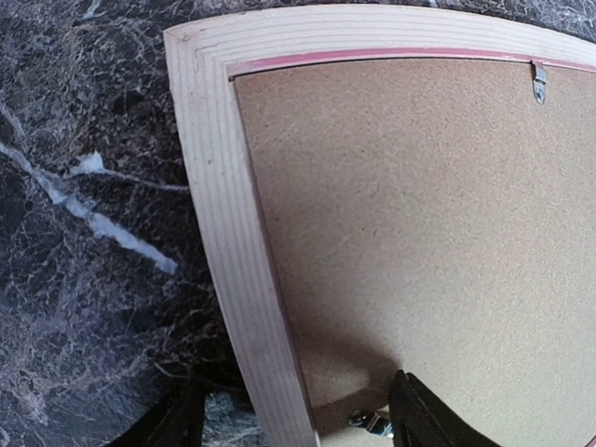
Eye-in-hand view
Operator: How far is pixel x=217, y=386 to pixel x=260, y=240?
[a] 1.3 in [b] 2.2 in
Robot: b
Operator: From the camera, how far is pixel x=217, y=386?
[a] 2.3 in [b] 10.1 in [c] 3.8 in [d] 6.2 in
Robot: c
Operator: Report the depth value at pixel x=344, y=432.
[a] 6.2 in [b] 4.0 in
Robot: b
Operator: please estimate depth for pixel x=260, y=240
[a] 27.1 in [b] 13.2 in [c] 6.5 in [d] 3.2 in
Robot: d
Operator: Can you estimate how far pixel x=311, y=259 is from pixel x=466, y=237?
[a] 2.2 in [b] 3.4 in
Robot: a
